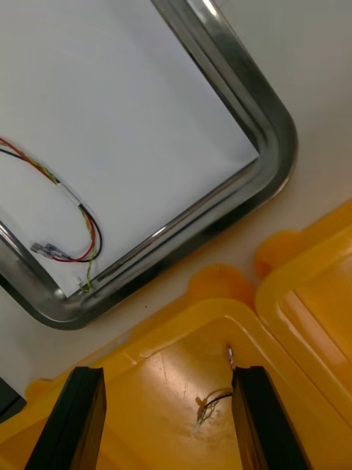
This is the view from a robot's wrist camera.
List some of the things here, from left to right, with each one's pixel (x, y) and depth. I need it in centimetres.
- wire harness: [49, 251], 26.5 cm
- white paper sheet: [103, 94], 21.2 cm
- yellow plastic bin: [158, 381], 29.9 cm
- metal tray: [202, 29], 16.9 cm
- yellow plastic bin: [303, 297], 24.4 cm

